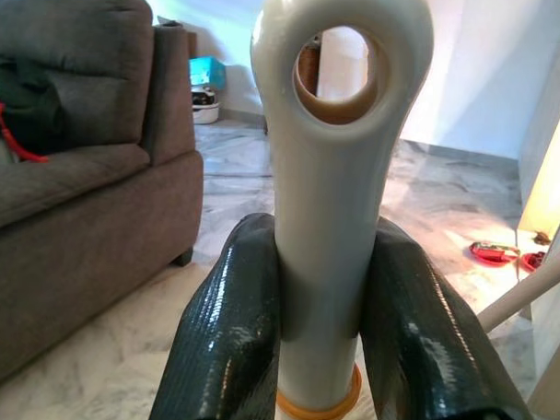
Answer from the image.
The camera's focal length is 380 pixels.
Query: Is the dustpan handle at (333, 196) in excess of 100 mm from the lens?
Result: Nope
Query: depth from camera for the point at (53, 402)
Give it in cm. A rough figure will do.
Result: Roughly 93 cm
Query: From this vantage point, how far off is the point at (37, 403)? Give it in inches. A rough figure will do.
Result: Roughly 36 in
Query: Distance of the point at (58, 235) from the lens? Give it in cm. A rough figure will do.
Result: Roughly 88 cm
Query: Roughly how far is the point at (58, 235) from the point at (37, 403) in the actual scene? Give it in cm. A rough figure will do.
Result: Roughly 42 cm
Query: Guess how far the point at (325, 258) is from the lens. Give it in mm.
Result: Roughly 70 mm
